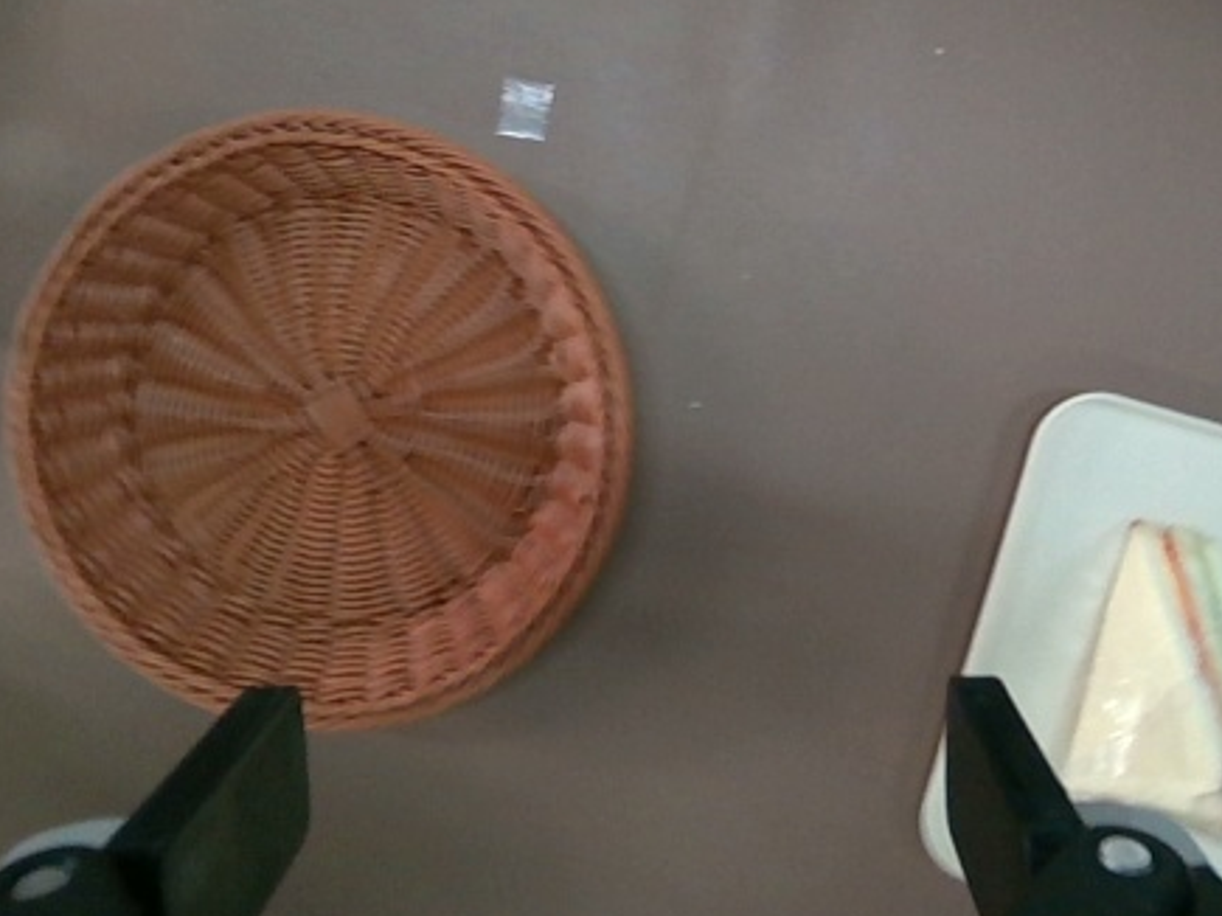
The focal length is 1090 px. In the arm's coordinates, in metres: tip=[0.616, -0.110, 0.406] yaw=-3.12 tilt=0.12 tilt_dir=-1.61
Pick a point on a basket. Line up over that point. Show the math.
Basket: at (318, 406)
Going straight down, the gripper lands at: (666, 359)
Offset right in the picture ≈ -0.178 m
Offset up in the picture ≈ -0.021 m
Picture right, in the arm's axes = (cos(yaw), sin(yaw)) = (cos(-3.12), sin(-3.12)) = (-1.000, -0.022)
Picture up, in the arm's axes = (-sin(yaw), cos(yaw)) = (0.022, -1.000)
Move = offset right × picture right + offset up × picture up = -0.178 × (-1.000, -0.022) + (-0.021) × (0.022, -1.000) = (0.178, 0.025) m
Target = tip + move = (0.616, -0.110) + (0.178, 0.025) = (0.794, -0.085) m
Length of the move = √(0.178² + 0.025²) = 0.180 m
Already lined up (within 0.02 m)? 0.180 ≥ 0.02, so no
